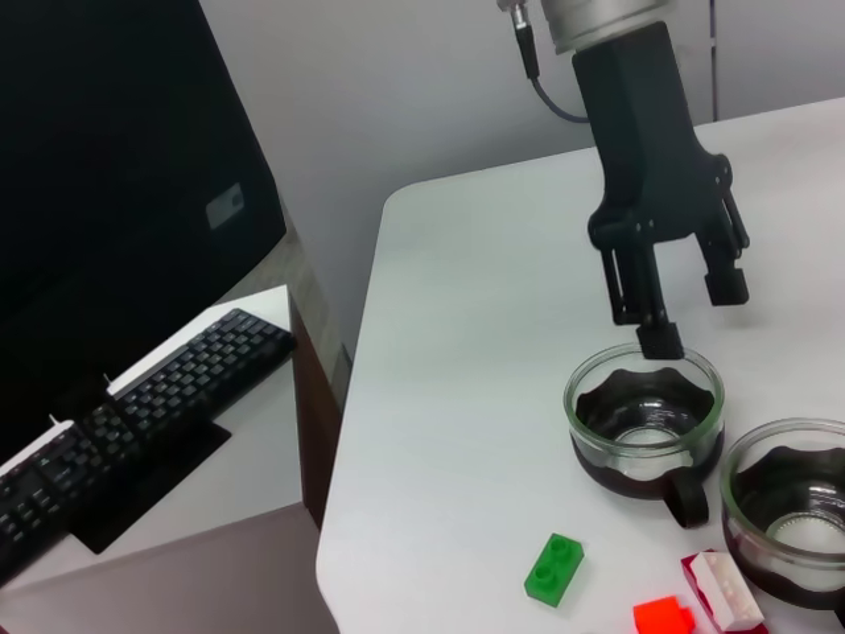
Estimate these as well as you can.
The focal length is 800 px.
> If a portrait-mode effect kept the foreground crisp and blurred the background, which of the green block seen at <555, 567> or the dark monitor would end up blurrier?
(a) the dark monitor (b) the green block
(a)
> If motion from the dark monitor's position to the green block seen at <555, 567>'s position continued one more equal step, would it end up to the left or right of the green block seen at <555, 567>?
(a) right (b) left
(a)
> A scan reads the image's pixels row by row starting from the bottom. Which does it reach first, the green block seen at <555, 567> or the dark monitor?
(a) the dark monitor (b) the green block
(b)
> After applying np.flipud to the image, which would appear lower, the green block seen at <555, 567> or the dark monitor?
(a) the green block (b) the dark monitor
(b)
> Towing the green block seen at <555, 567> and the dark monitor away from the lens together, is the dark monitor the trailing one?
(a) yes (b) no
(b)
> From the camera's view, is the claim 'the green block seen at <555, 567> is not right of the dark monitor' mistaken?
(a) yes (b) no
(a)
